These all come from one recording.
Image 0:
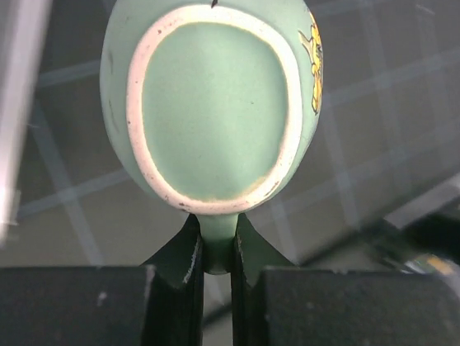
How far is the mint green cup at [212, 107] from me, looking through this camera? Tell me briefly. 7.0 centimeters or so.
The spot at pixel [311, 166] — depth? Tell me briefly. Looks like 41.0 centimeters.
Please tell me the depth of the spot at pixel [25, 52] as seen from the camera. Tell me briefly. Its depth is about 29.3 centimeters.
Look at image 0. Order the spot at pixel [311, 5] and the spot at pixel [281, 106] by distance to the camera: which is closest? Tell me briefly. The spot at pixel [281, 106] is closest.
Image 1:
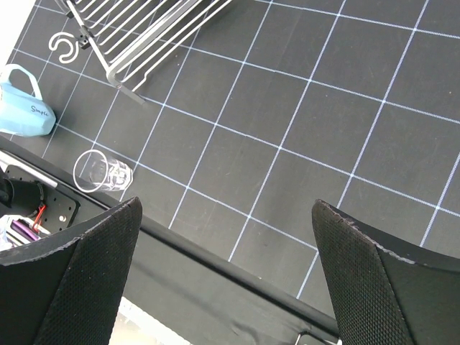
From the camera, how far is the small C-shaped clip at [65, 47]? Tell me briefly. Looks like 57.2 centimeters.
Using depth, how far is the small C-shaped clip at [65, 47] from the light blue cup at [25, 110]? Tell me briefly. About 18.0 centimeters apart.
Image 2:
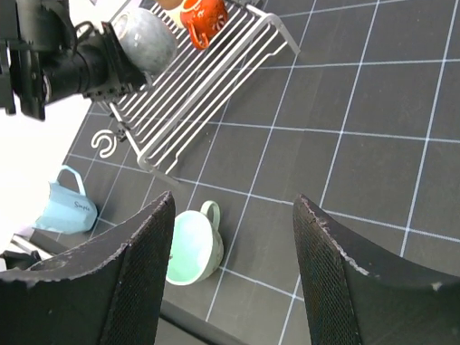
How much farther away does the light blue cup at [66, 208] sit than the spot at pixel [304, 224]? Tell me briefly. By about 49.8 centimeters.
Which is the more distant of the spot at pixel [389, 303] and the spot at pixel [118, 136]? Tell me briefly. Looks like the spot at pixel [118, 136].
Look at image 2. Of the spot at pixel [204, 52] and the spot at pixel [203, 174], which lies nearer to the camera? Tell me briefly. The spot at pixel [203, 174] is closest.
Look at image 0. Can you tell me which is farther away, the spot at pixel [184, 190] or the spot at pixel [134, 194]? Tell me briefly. The spot at pixel [134, 194] is further away.
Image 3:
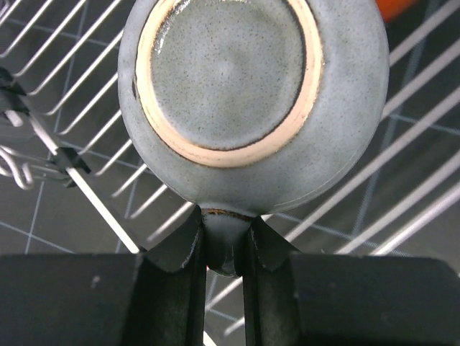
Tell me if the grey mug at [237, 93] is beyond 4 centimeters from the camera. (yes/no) yes
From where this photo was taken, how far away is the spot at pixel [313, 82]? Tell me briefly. Maybe 7.5 centimeters.
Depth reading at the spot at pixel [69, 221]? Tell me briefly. 29.5 centimeters or so.
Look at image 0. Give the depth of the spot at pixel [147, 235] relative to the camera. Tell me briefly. About 34.2 centimeters from the camera.
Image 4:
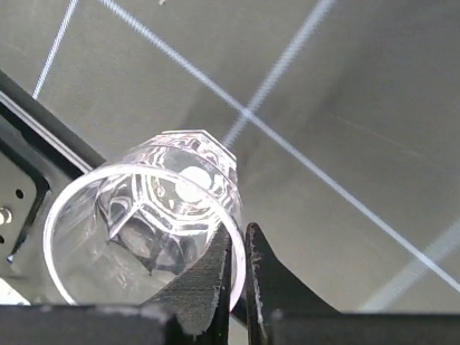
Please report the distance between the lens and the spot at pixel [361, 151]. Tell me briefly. Depth: 18.9 centimeters.
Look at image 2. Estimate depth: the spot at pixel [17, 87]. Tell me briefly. About 37.7 centimeters.
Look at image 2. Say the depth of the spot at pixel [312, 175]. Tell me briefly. That's 46.5 centimeters.
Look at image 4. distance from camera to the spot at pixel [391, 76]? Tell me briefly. Estimated at 17.6 centimeters.
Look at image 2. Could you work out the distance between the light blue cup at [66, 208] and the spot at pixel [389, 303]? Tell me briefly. About 64.6 centimeters, straight-line.
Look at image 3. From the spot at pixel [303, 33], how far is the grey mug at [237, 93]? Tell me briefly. 2.3 centimeters
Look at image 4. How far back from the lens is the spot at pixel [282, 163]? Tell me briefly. About 20.4 centimeters from the camera.
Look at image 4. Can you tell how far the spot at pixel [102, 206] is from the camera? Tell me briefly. Looks like 16.5 centimeters.
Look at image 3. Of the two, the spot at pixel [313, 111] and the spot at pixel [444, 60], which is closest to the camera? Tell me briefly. The spot at pixel [313, 111] is closer.
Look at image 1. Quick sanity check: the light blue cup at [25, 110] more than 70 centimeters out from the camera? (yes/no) no
